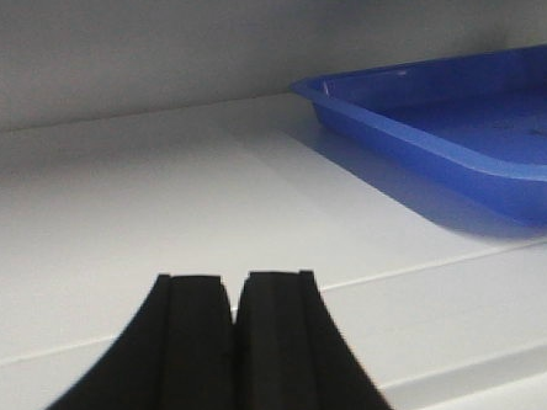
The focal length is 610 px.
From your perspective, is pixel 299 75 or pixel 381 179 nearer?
pixel 381 179

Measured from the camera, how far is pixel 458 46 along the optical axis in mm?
637

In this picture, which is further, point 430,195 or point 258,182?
point 258,182

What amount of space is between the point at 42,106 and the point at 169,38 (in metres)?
0.126

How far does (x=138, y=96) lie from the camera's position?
540 mm

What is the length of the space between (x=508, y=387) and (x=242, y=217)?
0.148 metres

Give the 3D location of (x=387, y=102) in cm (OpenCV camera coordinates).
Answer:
(8.9, -8.1, 48.0)

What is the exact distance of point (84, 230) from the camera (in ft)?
0.977

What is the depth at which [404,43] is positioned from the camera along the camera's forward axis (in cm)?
61.5

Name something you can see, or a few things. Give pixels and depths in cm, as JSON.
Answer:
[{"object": "tray", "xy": [433, 138], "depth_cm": 29.6}]

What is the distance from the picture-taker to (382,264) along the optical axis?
0.248 metres

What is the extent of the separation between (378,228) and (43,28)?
1.175ft

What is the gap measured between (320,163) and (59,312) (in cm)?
19.0

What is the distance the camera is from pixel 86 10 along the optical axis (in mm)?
500

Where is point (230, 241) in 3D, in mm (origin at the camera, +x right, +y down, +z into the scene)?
(-19, 17, 276)

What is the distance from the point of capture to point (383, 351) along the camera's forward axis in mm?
198

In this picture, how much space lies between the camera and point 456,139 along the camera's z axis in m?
0.395

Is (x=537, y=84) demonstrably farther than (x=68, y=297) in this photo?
Yes
